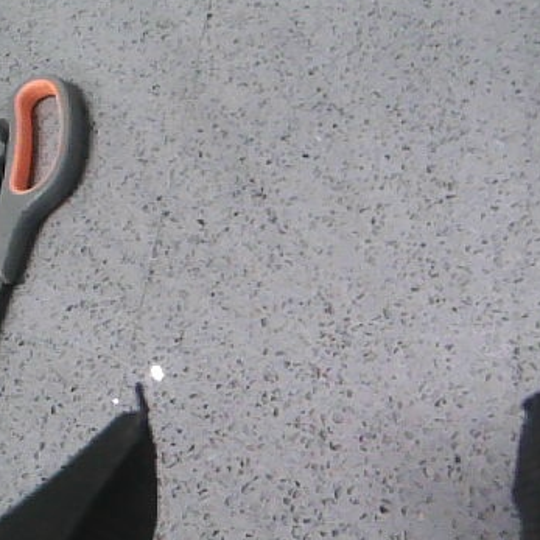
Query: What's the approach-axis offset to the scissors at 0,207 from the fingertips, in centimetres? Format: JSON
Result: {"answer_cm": 21.5}
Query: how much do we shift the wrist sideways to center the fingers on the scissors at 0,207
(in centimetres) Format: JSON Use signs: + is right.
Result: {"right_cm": -14.2}
